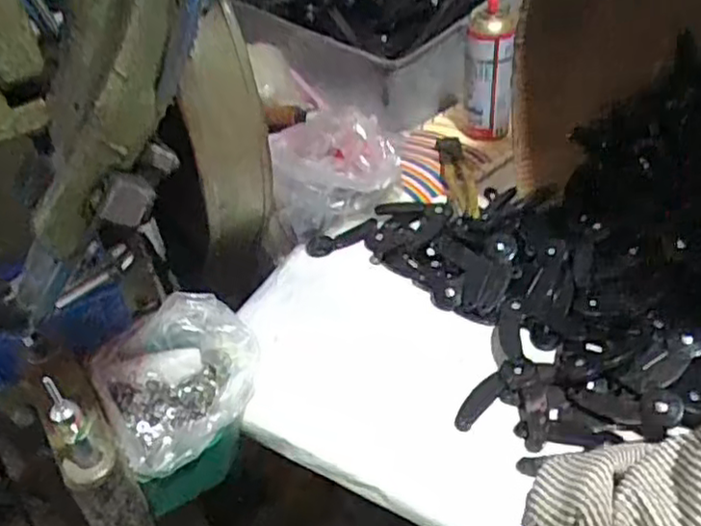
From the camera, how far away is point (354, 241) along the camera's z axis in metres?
0.79

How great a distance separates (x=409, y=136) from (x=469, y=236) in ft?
0.74

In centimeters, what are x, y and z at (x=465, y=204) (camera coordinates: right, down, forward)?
(13.0, -6.6, 79.8)

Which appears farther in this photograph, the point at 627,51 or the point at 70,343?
the point at 627,51

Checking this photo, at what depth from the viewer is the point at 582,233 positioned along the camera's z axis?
0.72 metres

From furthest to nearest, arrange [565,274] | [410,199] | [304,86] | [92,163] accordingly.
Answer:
1. [304,86]
2. [410,199]
3. [565,274]
4. [92,163]

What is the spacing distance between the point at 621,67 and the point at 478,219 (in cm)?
21.2

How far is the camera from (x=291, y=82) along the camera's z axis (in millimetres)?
902

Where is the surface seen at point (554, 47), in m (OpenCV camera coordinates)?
(0.176, -0.186, 0.609)

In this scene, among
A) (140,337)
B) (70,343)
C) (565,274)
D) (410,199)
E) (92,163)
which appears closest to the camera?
(92,163)

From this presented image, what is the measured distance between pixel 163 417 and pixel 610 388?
1.285ft

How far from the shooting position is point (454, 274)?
0.73 meters

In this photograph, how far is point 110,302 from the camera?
575 millimetres

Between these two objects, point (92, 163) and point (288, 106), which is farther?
point (288, 106)

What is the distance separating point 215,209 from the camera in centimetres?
71.5

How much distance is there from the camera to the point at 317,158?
2.527ft

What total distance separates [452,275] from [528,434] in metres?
0.19

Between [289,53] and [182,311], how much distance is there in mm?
470

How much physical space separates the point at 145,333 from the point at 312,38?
0.48 m

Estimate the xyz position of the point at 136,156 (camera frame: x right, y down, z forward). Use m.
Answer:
(-0.100, -0.049, 0.327)

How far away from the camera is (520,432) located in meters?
0.62

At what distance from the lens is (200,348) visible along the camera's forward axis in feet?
2.04

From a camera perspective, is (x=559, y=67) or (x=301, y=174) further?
(x=301, y=174)
